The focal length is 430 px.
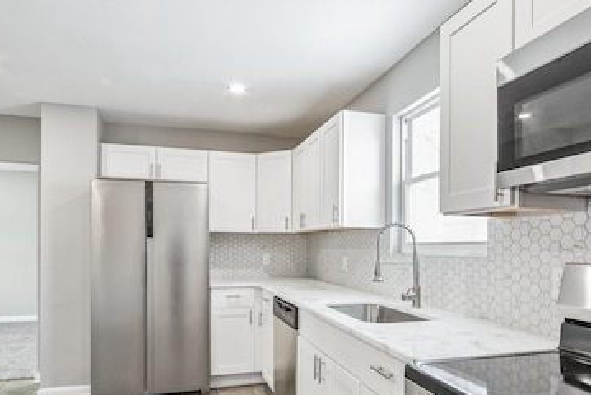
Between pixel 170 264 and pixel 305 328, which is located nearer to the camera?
pixel 305 328

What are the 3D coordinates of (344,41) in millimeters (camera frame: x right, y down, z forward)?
(295, -901, 2643)

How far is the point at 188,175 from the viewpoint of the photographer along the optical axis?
407 cm

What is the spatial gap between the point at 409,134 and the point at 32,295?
21.3ft

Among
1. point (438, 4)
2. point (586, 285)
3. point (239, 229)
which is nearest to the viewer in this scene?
point (586, 285)

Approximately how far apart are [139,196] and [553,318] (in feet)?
9.70

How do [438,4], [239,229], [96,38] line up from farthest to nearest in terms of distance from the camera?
[239,229] → [96,38] → [438,4]

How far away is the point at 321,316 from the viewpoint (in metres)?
2.15

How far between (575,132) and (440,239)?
1462 millimetres

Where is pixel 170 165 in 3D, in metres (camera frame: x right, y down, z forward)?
(-1.16, -0.27, 4.02)

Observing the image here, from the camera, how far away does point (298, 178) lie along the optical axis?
3.85 m

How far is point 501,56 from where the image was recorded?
150 centimetres

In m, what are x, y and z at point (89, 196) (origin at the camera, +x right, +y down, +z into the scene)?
(-1.75, 0.02, 3.67)

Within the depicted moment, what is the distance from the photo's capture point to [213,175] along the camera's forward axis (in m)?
4.13

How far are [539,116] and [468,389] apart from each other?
2.60 ft

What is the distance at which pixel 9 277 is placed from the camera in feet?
21.7

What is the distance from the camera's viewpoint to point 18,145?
13.5ft

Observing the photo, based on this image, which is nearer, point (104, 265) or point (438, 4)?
point (438, 4)

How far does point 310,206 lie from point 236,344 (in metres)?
1.38

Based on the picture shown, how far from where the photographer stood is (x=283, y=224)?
160 inches

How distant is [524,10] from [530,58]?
237 millimetres

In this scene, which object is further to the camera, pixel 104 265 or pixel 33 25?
pixel 104 265

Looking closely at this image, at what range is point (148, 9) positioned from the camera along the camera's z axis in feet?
7.59
